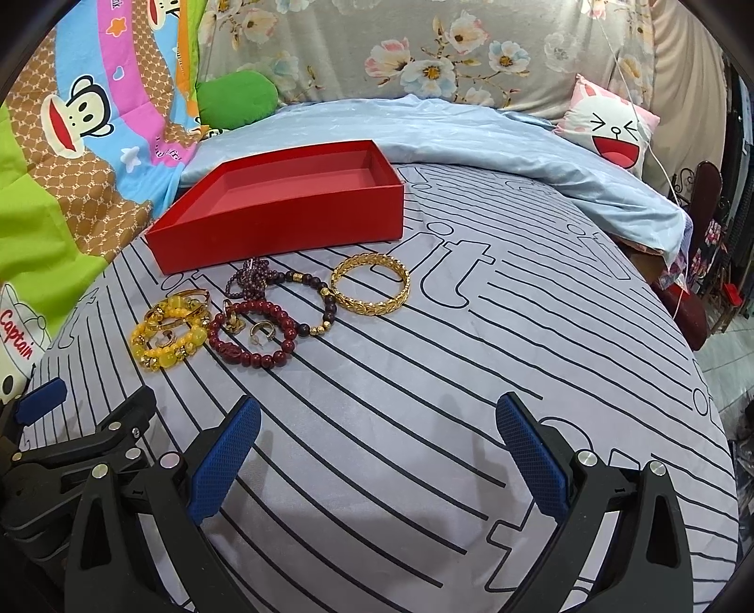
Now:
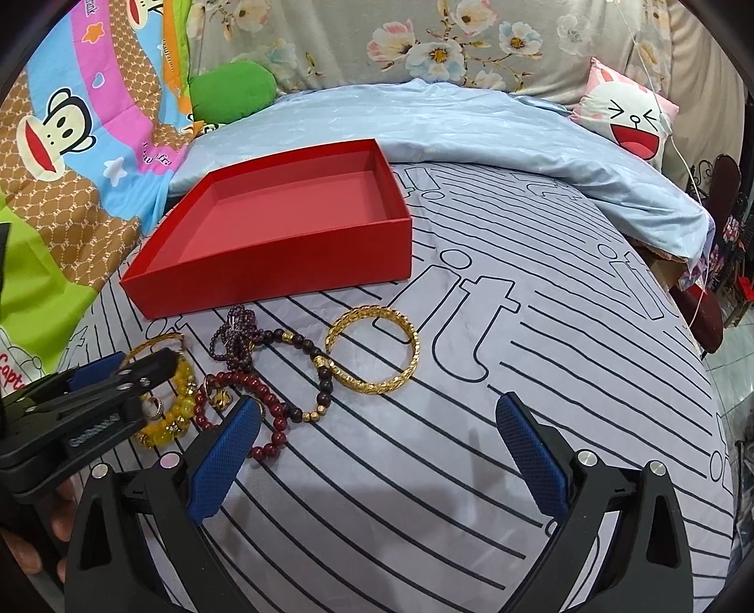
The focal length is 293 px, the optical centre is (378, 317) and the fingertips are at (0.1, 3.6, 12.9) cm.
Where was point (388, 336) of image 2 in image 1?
[384, 277]
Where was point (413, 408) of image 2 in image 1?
[406, 325]
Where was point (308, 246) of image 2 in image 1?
[315, 206]
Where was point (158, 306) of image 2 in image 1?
[177, 260]
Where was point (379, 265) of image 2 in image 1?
[375, 226]
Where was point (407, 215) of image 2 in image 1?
[400, 184]
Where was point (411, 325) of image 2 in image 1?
[402, 268]
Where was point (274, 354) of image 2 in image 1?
[284, 291]
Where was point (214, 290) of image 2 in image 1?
[231, 245]
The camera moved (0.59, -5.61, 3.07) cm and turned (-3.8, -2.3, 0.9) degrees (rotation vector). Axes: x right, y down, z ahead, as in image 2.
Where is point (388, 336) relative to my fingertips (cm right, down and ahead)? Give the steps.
Same point in image 1: (384, 277)
Lens distortion: small
Without the rotation = (384, 277) rotated by (3.8, 2.3, -0.9) degrees = (395, 257)
Disparity in y = 257 - 336 = -79 px
Pixels from centre = 257 - 317 = -60 px
Depth = (focal length × move down - pixels from centre × move ahead) / disparity = (293 × (-5.61) - (-60) × 3.07) / (-79) = (-1643.73 - (-184.2)) / (-79) = -1459.53 / (-79) = 18.5 cm
Right of the camera = (x - centre x) × depth / focal length = (388 - 378) × 18.5 / 293 = 0.6 cm
Down from the camera = (y - centre y) × depth / focal length = (336 - 317) × 18.5 / 293 = 1.2 cm
Offset = (right, down, depth) - fingertips = (0.6, 1.2, 18.5) - (0.1, 3.6, 12.9) = (0.5, -2.4, 5.6) cm
Would the fingertips close on that exact spot? no
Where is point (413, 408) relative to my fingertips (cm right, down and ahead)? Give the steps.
Same point in image 1: (406, 325)
Lens distortion: small
Without the rotation = (406, 325) rotated by (3.8, 2.3, -0.9) degrees = (418, 305)
Disparity in y = 305 - 408 = -103 px
Pixels from centre = 305 - 317 = -12 px
Depth = (focal length × move down - pixels from centre × move ahead) / disparity = (293 × (-5.61) - (-12) × 3.07) / (-103) = (-1643.73 - (-36.84)) / (-103) = -1606.89 / (-103) = 15.6 cm
Right of the camera ≈ 1.9 cm
Down from the camera ≈ 5.0 cm
Offset = (right, down, depth) - fingertips = (1.9, 5.0, 15.6) - (0.1, 3.6, 12.9) = (1.8, 1.4, 2.7) cm
Would the fingertips close on that exact spot? no
